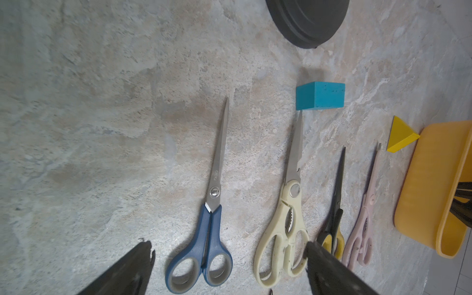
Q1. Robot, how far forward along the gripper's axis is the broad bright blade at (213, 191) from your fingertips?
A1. 6.2 cm along the approach axis.

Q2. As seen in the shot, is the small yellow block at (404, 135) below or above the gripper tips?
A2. The small yellow block at (404, 135) appears above the gripper tips in the shot.

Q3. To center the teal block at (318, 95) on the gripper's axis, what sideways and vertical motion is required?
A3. The alignment correction needed for the teal block at (318, 95) in the gripper's frame is 9.1 cm to the right and 6.2 cm up.

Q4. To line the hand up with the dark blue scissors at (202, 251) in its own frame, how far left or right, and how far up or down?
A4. To center the dark blue scissors at (202, 251) on the tool axis, the gripper moves 2.5 cm to the left and 5.6 cm down.

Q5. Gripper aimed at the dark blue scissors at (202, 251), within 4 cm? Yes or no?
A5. no

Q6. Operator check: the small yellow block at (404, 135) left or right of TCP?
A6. The answer is right.

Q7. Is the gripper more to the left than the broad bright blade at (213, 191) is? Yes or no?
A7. no

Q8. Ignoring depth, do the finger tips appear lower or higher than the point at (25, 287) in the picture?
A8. The finger tips are higher in the picture.

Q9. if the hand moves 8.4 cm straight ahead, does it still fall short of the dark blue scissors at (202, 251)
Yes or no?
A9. no

